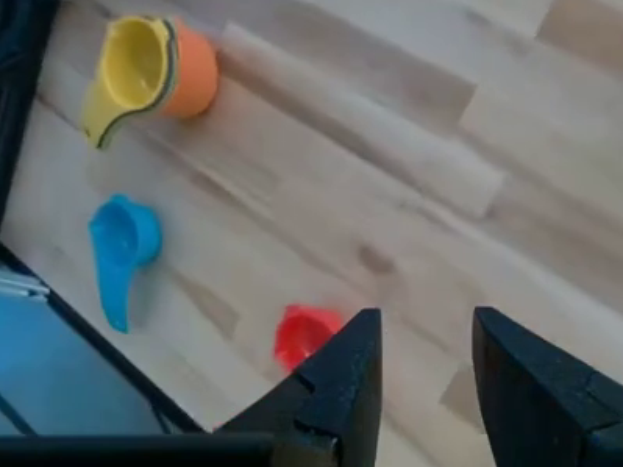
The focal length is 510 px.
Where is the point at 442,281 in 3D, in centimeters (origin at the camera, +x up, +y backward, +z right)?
(-3.7, -37.3, 10.0)

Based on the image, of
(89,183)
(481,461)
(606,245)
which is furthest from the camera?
(89,183)

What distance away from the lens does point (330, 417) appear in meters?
0.061

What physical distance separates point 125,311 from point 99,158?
16.4 centimetres

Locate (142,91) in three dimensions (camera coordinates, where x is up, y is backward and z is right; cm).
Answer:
(12.1, -45.7, -14.2)

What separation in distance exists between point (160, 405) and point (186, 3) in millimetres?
396

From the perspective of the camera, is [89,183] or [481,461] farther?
[89,183]

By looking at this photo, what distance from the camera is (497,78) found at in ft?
1.111

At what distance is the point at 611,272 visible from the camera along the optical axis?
30.9 centimetres

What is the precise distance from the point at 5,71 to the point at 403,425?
53.8 cm

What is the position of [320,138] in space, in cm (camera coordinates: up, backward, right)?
(7.8, -41.8, 0.9)

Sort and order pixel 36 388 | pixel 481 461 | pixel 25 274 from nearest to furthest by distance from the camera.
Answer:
pixel 481 461, pixel 25 274, pixel 36 388

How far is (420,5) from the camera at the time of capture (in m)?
0.364

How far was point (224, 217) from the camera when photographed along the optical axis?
18.92 inches

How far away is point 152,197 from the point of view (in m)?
0.528

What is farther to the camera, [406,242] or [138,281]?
[138,281]

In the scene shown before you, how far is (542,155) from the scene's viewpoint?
1.071 feet

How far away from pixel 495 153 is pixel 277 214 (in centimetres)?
19.4

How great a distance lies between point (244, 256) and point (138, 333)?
16.9cm

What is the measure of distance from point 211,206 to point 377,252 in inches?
6.79

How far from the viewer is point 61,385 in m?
2.112

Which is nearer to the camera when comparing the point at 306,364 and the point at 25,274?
the point at 306,364

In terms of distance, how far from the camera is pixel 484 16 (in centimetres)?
34.0
